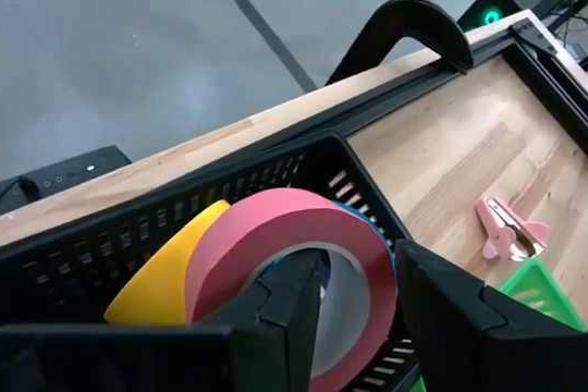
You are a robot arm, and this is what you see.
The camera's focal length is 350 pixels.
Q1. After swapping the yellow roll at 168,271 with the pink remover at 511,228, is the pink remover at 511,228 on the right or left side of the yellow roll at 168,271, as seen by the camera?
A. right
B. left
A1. B

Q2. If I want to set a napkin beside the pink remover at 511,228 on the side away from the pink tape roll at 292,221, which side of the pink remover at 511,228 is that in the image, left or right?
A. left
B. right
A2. B

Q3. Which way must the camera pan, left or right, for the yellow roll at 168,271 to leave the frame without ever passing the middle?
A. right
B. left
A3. A

